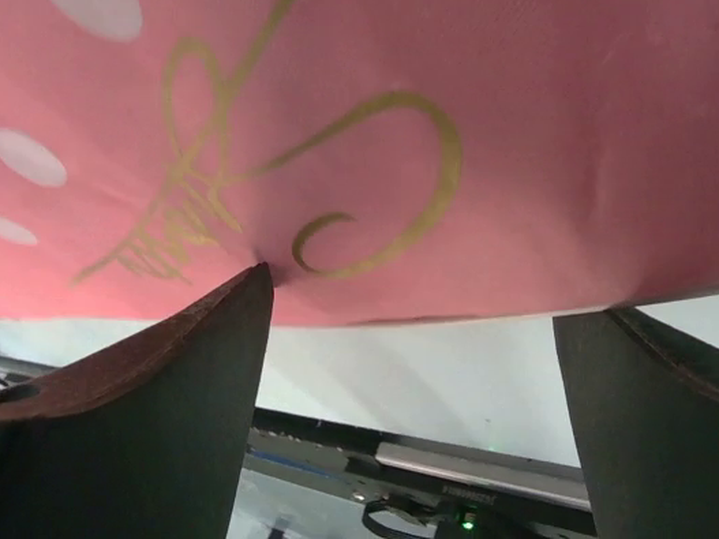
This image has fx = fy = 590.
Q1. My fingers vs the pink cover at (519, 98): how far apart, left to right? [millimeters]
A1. Right 19 mm.

